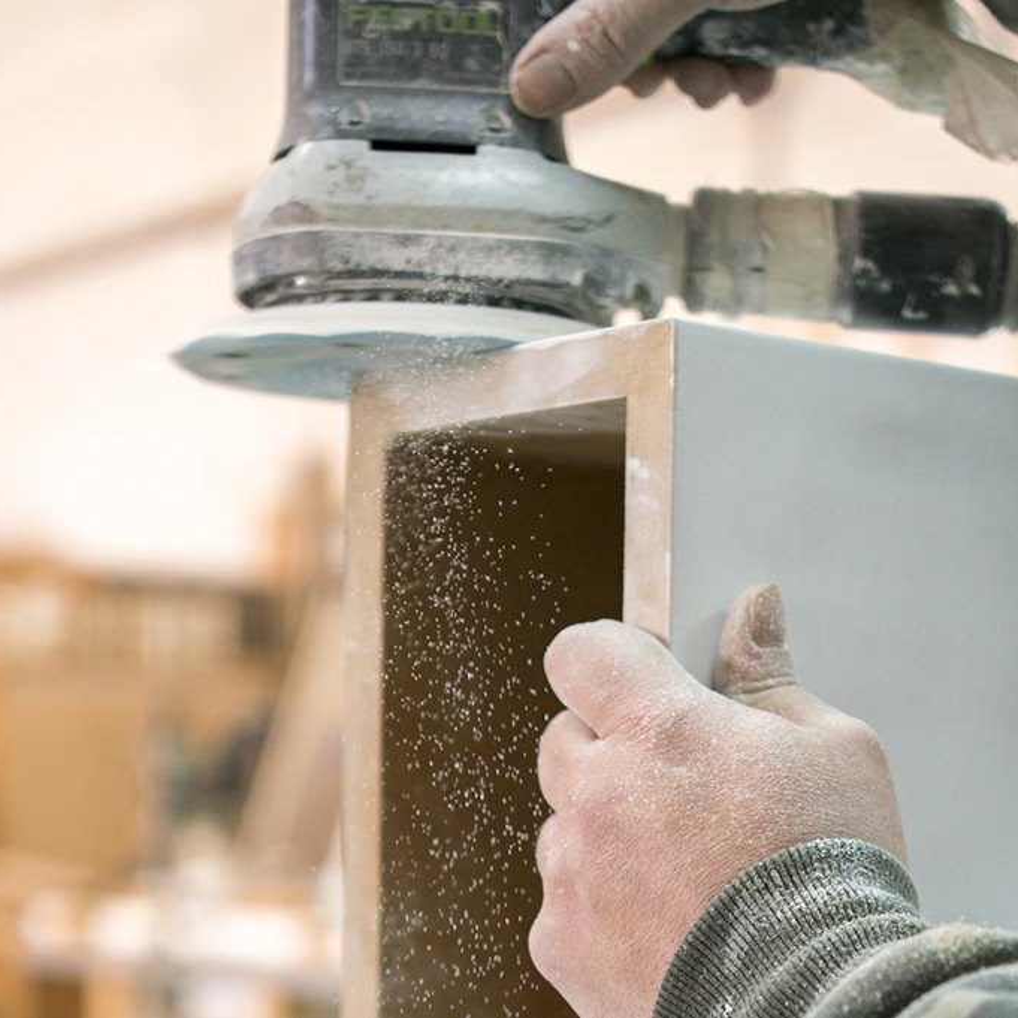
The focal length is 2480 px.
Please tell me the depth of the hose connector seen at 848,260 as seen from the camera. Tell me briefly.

Depth: 85.1 centimetres.

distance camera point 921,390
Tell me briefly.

Maybe 81.1 centimetres.

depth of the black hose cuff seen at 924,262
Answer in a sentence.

It's about 85.4 centimetres away.

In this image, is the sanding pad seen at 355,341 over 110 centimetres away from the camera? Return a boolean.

False

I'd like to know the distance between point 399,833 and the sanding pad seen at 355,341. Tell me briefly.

Looks like 17.3 centimetres.

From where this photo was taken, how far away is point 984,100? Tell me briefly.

Somewhere near 83.6 centimetres.

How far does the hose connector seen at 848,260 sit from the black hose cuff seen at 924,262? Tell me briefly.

Around 2.7 centimetres, point to point.

